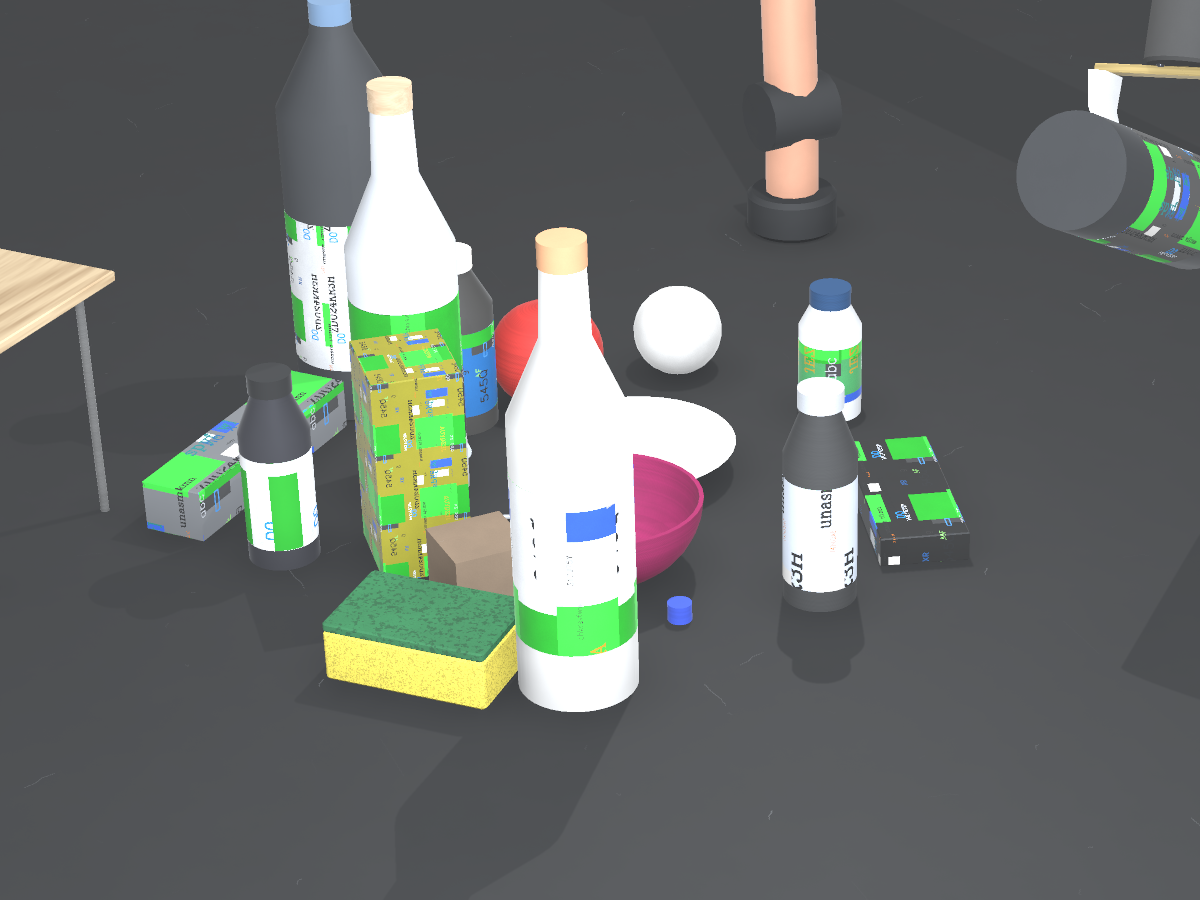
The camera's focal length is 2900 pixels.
Are the camera and the box at (408, 444) more than 100 cm apart? Yes
I need to know: is the bottle at (820, 501) over 70 cm from the camera? Yes
Tell me the distance from the camera to the cap at (679, 610). Roughly is fine. Reply in plain English. The camera is 187 cm from the cap at (679, 610).
The surface at (10, 142) or the surface at (680, 519), which one's closer? Reply in plain English. Looks like the surface at (680, 519).
How far off is the surface at (45, 322) from whoever took this picture? Roughly is fine. Reply in plain English. Approximately 190 cm.
Camera-to-surface at (1196, 223) range? Roughly is fine. Reply in plain English. Somewhere near 189 cm.
Determine whether the surface at (1143, 428) is located at a distance greater than 520 cm from the camera. No
